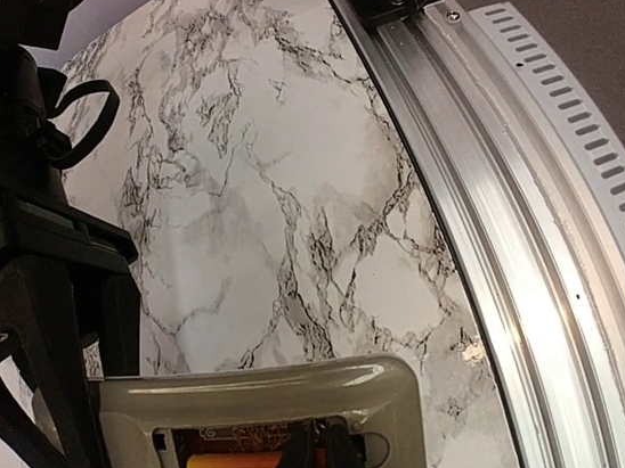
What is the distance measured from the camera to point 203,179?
27.2 centimetres

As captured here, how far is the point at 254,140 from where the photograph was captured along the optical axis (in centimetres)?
26.7

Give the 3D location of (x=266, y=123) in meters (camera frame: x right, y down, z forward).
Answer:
(-0.033, -0.080, 0.269)

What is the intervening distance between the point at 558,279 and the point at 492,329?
0.04 m

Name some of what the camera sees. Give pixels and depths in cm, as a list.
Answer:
- aluminium rail (514, 257): 18.2 cm
- remote control (265, 400): 9.7 cm

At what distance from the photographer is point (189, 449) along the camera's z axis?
0.10 meters

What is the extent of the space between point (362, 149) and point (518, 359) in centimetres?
15.2

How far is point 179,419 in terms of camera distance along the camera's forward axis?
0.10 m

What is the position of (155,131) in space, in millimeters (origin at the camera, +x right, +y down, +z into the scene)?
(-138, -91, 312)

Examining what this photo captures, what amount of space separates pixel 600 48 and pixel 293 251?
0.26 m

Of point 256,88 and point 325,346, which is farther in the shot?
point 256,88

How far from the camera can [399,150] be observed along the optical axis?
22.6 centimetres

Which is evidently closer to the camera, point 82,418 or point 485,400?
point 82,418

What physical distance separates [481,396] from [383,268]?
0.09 meters

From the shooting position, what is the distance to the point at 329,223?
0.23 m

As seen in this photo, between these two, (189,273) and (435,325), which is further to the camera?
(189,273)

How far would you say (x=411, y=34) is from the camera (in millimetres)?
256

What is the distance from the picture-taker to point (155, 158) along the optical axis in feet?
0.98
